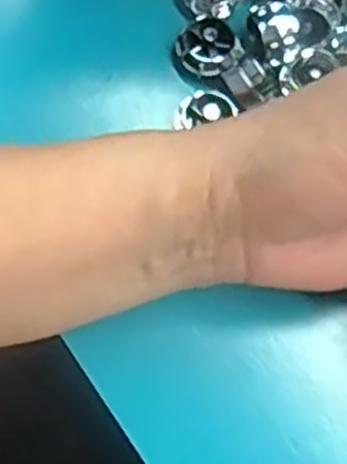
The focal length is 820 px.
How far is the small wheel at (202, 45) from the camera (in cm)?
33.0
